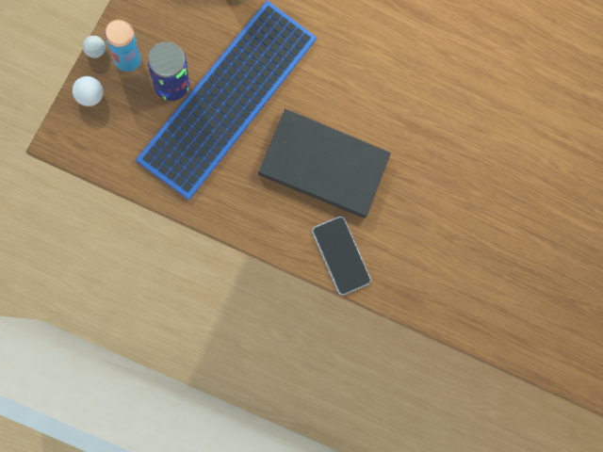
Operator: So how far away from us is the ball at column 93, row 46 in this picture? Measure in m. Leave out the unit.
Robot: 1.39
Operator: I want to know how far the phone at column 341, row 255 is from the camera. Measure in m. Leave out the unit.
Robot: 1.42
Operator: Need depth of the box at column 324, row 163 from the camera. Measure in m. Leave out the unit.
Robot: 1.42
